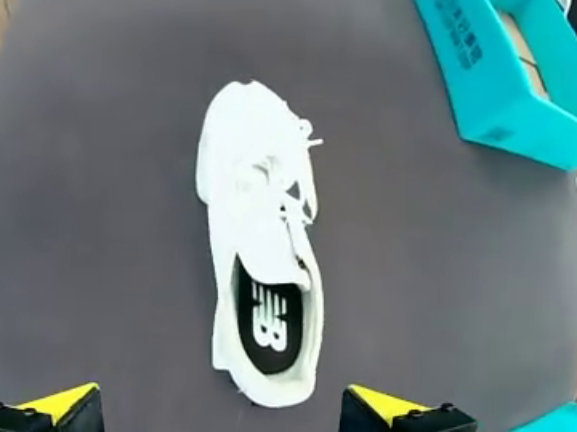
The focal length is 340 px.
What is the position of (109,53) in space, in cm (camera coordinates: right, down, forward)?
(-20.8, -21.5, 34.6)

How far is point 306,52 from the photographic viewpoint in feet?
1.284

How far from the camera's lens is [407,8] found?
453 mm

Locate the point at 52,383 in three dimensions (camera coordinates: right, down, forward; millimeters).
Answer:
(-245, 172, 257)

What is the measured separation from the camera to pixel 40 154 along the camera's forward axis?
30.5 cm

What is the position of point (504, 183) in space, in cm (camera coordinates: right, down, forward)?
(31.3, -5.9, 41.5)

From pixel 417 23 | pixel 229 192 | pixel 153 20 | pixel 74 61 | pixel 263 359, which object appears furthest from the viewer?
pixel 417 23

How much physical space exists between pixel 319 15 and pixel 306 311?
38.8cm

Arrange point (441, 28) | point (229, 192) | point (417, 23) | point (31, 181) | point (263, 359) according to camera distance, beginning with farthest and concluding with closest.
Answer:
point (417, 23)
point (441, 28)
point (31, 181)
point (263, 359)
point (229, 192)

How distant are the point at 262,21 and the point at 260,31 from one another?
0.75 inches

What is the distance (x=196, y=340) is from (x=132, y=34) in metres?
0.380

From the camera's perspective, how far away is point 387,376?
32.9 cm

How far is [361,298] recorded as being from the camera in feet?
1.117

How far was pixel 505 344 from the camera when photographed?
0.369 metres

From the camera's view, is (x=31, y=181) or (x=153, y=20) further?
(x=153, y=20)

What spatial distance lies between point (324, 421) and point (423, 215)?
10.01 inches

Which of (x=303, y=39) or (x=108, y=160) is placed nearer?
(x=108, y=160)

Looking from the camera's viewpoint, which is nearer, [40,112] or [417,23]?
[40,112]

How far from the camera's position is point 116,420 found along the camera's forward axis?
0.264m

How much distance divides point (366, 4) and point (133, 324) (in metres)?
0.534

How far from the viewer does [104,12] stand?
35.8cm

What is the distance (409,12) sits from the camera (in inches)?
17.78

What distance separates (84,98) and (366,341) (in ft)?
1.378
